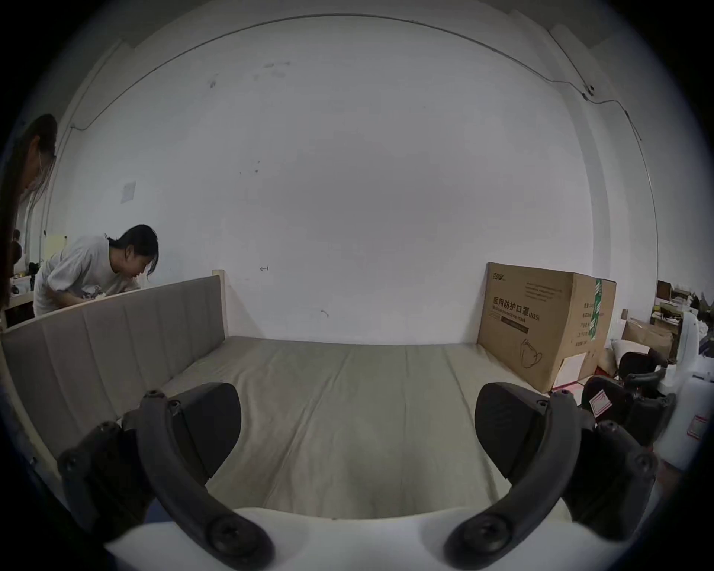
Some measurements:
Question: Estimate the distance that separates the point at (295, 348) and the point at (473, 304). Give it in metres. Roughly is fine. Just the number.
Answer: 1.03

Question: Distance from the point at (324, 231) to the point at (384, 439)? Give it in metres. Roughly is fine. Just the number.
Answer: 0.93

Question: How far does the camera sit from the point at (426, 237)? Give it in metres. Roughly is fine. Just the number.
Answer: 1.07

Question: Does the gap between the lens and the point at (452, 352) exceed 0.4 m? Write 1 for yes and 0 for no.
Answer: 1

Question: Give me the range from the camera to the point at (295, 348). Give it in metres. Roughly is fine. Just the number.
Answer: 1.01

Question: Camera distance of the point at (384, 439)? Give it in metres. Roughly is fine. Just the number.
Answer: 0.46

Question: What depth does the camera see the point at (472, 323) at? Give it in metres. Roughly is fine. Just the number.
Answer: 1.15

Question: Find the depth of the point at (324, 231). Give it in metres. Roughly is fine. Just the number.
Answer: 1.04

